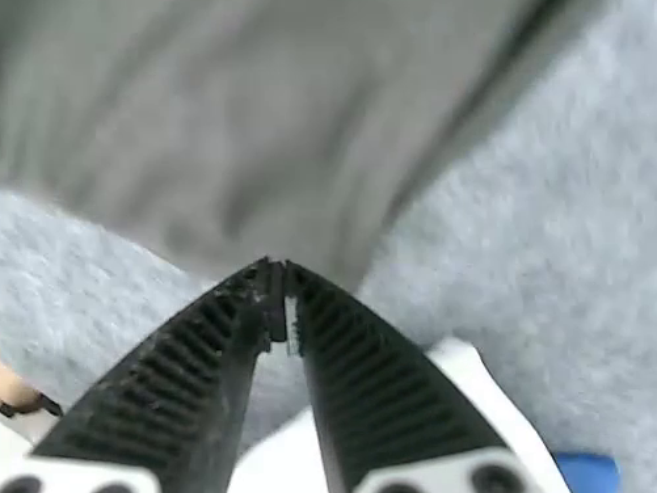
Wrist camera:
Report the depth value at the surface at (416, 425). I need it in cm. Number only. 9
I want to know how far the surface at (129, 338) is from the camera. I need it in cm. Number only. 24
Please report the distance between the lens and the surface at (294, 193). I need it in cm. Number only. 20
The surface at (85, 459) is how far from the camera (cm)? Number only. 8
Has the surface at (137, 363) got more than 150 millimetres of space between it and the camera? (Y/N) N
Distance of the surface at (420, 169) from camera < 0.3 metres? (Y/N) Y
